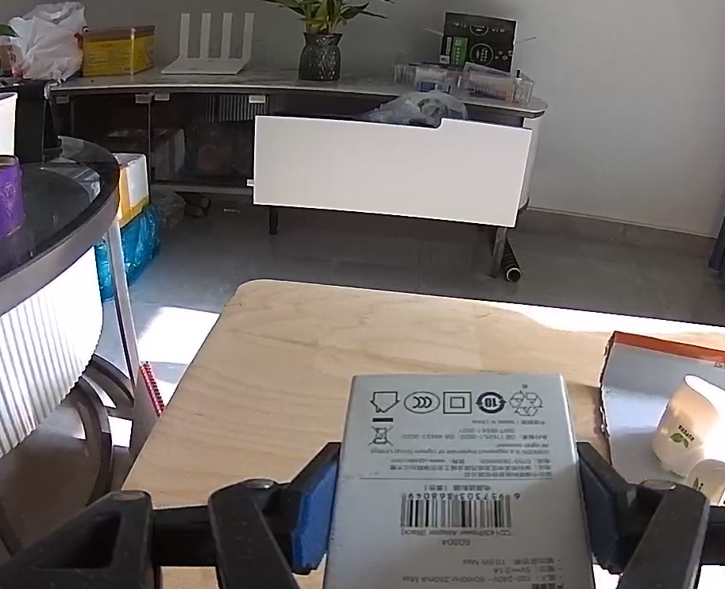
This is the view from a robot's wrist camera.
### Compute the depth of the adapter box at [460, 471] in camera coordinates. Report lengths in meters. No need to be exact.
Depth: 0.12 meters.

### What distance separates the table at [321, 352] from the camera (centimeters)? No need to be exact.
That's 41 centimeters.

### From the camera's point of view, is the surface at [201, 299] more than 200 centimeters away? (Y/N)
N

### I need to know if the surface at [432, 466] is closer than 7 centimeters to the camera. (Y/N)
N

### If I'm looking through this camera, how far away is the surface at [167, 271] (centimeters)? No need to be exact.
Looks like 124 centimeters.

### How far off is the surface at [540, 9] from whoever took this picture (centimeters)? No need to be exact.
Depth: 126 centimeters.

